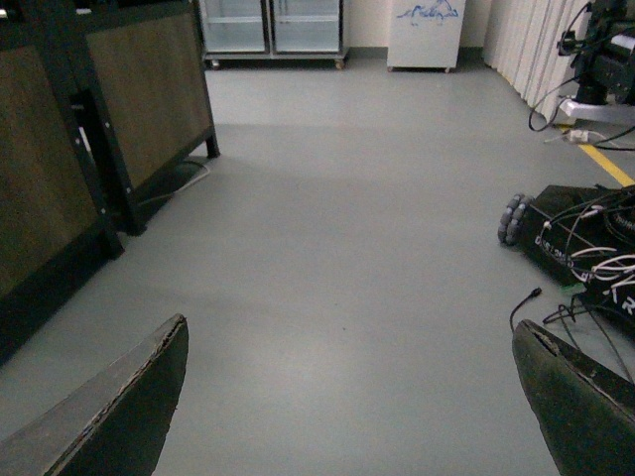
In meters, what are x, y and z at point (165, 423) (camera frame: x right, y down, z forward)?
(-0.034, 0.040, 0.087)

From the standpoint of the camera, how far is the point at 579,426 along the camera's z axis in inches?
3.02

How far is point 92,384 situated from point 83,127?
1213mm

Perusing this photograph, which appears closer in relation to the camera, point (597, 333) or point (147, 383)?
point (147, 383)

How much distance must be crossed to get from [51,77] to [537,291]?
4.138 ft

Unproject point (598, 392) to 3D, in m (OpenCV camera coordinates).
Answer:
(0.052, 0.028, 0.072)

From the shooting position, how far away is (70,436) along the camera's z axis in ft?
0.201

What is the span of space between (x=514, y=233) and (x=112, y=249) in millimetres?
1115

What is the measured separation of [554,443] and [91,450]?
0.297 feet

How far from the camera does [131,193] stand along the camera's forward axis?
3.955ft

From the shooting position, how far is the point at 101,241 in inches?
44.09

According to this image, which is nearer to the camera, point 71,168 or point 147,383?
point 147,383

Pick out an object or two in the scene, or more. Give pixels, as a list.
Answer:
- white cabinet (426,30)

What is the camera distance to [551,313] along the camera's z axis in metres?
0.897

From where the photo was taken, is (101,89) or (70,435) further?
(101,89)

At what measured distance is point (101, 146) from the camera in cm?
109.9

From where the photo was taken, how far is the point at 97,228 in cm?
109.1

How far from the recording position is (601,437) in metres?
0.072
